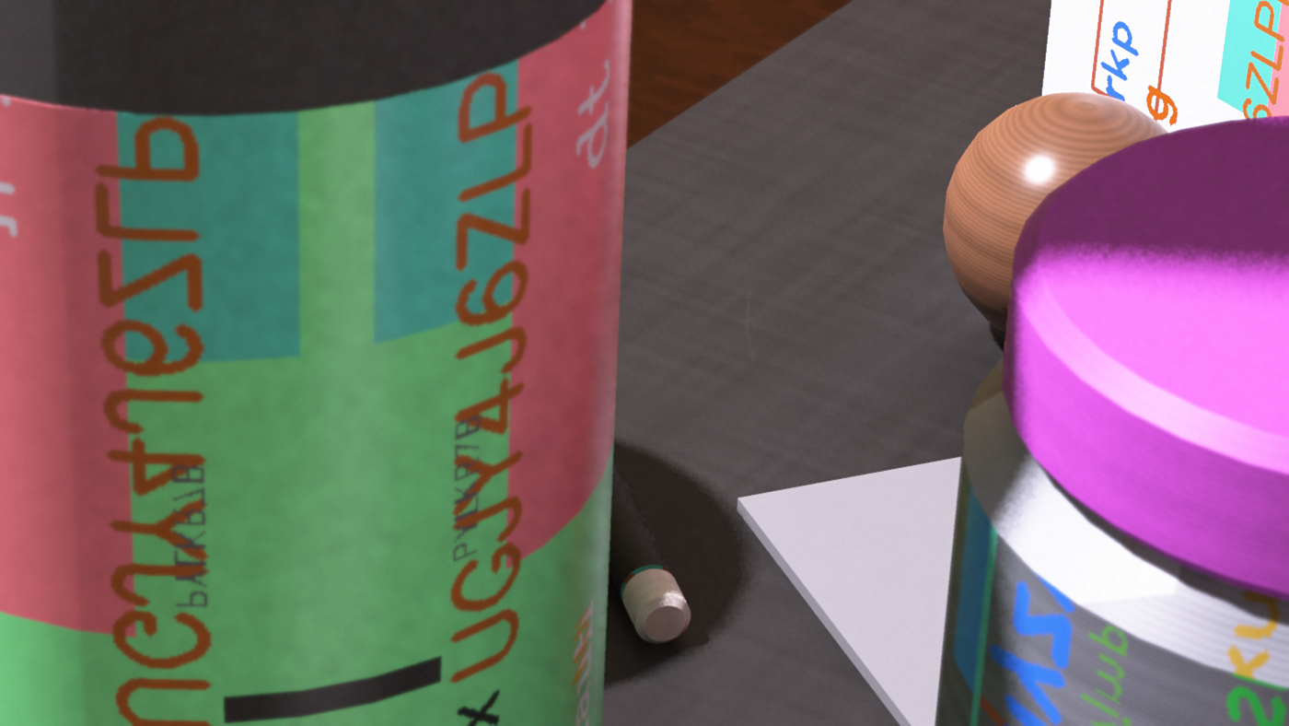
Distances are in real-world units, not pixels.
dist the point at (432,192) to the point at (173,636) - 2in
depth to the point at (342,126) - 12in
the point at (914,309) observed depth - 23in
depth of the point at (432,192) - 12in
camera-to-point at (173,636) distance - 13in
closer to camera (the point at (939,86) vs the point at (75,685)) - the point at (75,685)
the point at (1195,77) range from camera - 24in
